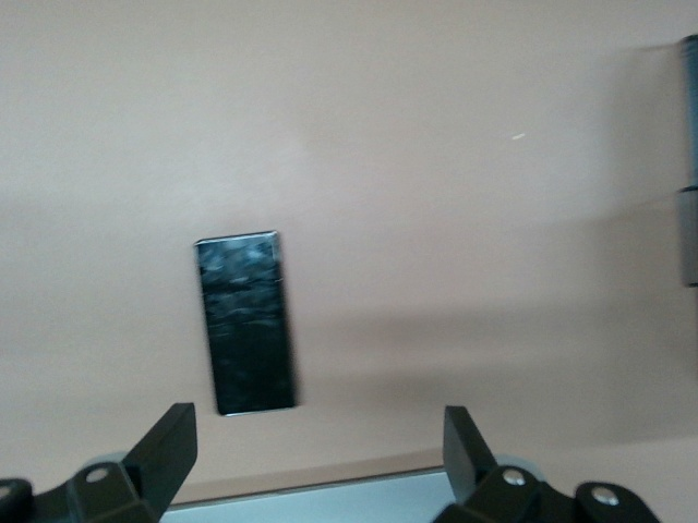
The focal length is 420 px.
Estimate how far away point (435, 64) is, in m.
0.37
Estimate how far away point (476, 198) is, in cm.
38.1
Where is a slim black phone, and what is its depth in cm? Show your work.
Position in the image: (245, 315)
Endpoints: (236, 235), (257, 411)
Size in the image = sqrt((257 - 236)^2 + (411 - 235)^2) = 177 px
Actual size: about 16.1 cm
Depth = focal length * actual size / size in the image = 420 * 16.1 / 177 = 38.2 cm
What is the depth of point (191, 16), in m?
0.37
